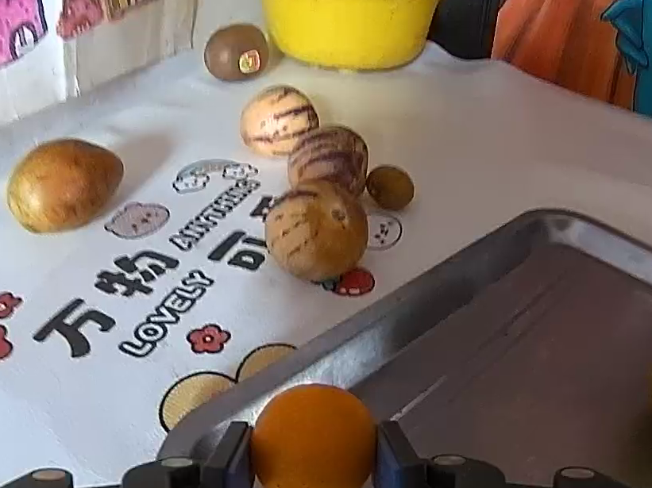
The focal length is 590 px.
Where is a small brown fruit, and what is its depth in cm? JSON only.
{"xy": [391, 187], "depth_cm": 34.7}
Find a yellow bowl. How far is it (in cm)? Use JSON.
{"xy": [347, 19], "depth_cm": 50.5}
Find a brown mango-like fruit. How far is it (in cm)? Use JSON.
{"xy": [63, 186], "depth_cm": 28.7}
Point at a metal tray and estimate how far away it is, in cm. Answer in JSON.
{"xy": [561, 253], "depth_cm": 33.0}
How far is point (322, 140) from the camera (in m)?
0.326
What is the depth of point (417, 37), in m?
0.556
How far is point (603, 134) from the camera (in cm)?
50.8
